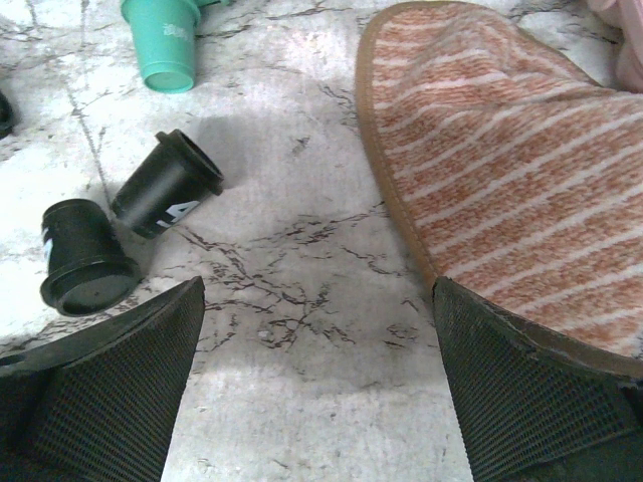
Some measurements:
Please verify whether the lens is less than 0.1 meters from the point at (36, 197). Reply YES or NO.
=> NO
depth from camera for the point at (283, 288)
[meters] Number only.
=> 0.181
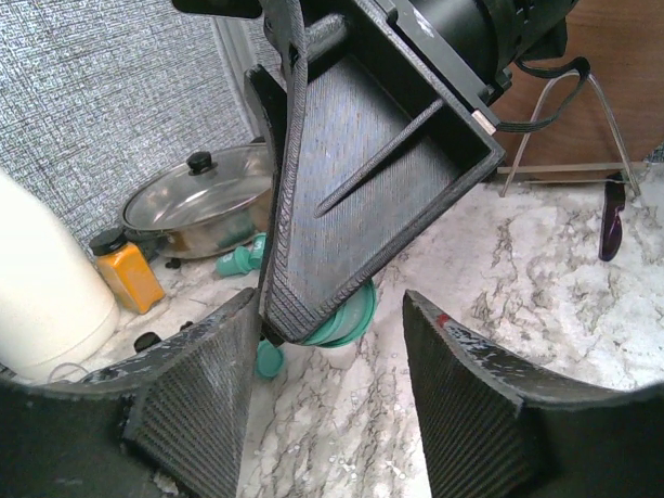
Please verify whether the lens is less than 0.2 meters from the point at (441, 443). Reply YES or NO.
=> YES
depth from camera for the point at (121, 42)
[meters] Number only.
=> 0.655
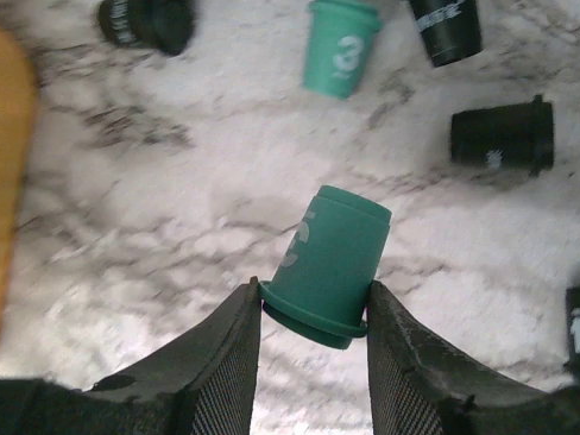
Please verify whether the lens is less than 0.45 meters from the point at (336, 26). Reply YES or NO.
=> YES
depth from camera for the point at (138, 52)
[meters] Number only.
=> 0.269
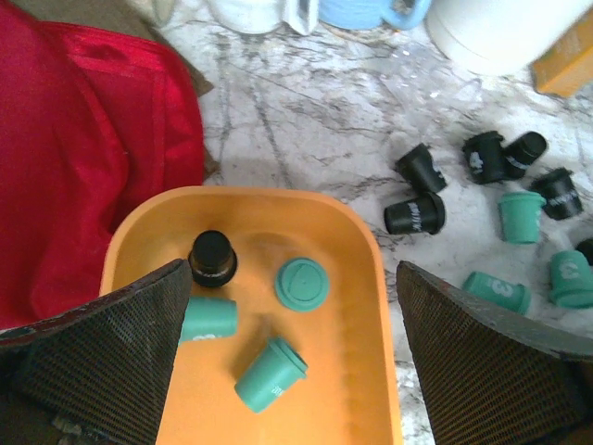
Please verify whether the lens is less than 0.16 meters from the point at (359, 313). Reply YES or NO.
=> NO
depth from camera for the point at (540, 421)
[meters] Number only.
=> 0.064
